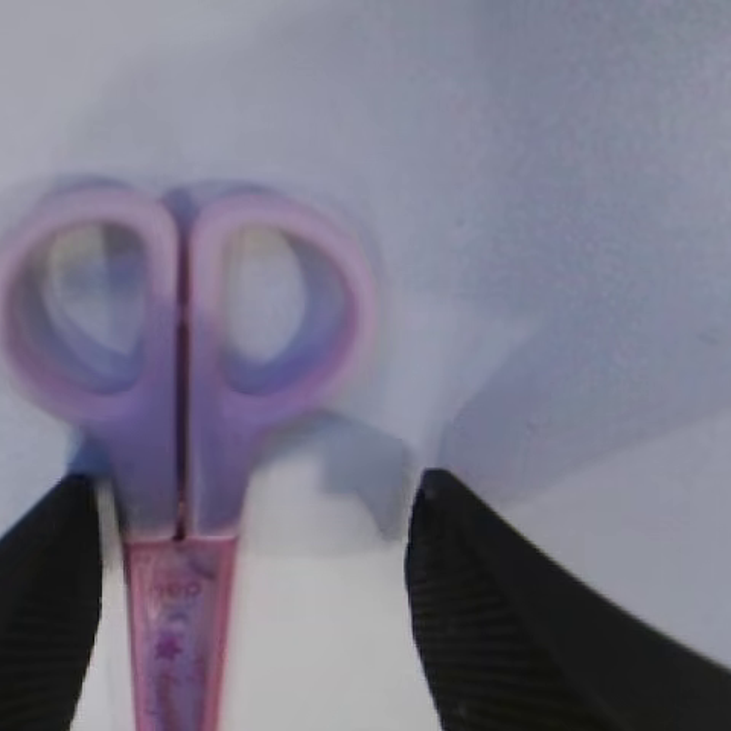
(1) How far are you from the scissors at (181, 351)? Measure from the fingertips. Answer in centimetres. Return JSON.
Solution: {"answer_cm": 3}
